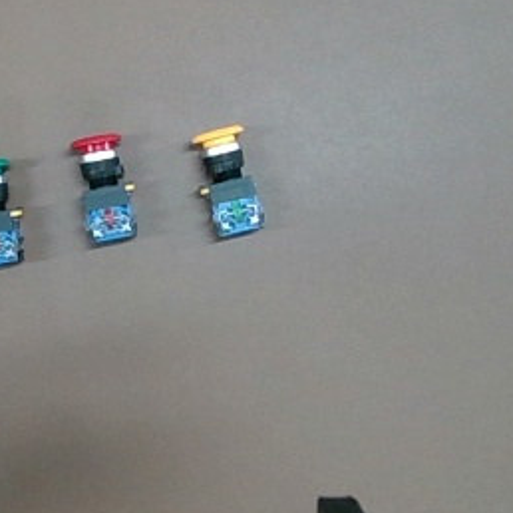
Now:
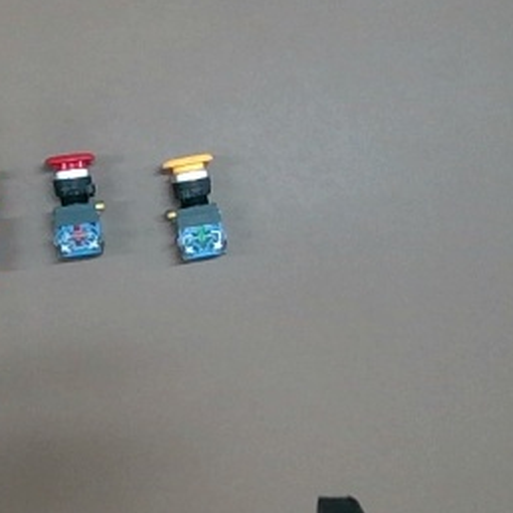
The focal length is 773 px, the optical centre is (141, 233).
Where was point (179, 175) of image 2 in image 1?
[210, 150]
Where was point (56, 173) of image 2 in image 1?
[83, 157]
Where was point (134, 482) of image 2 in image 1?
[184, 468]
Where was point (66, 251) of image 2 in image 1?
[98, 236]
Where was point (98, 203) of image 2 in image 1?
[128, 184]
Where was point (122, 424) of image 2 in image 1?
[167, 410]
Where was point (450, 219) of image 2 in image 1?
[497, 176]
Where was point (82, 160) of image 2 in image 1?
[108, 141]
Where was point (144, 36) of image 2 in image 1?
[163, 8]
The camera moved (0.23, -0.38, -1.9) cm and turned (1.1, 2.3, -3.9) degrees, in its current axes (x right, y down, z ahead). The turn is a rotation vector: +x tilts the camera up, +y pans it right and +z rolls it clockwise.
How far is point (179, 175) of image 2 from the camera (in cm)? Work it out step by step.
Same point in image 1: (210, 150)
Lens distortion: small
With the camera's turn undone = (210, 150) rotated by (-1.1, -2.3, 3.9) degrees = (184, 169)
Shift in y = 169 - 175 = -6 px, too small to triangulate
Depth by eye: about 57.8 cm
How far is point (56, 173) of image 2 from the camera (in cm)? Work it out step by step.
Same point in image 1: (83, 157)
Lens distortion: small
With the camera's turn undone = (83, 157) rotated by (-1.1, -2.3, 3.9) degrees = (57, 167)
Shift in y = 167 - 173 = -6 px, too small to triangulate
Depth by eye: about 57.6 cm
